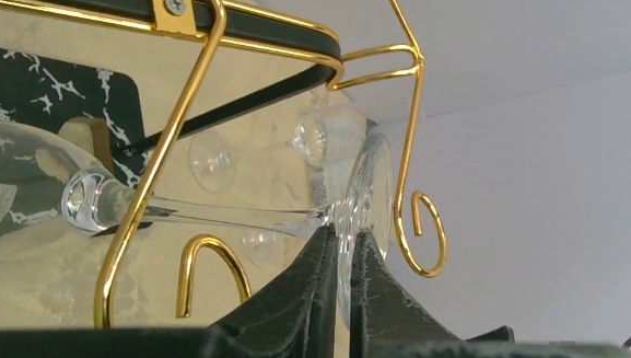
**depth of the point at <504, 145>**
Approximately 915 millimetres.

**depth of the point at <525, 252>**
Approximately 829 millimetres.

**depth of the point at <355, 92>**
Approximately 928 millimetres.

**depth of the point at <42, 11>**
Approximately 135 millimetres.

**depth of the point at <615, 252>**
Approximately 757 millimetres.

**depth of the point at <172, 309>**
Approximately 464 millimetres.

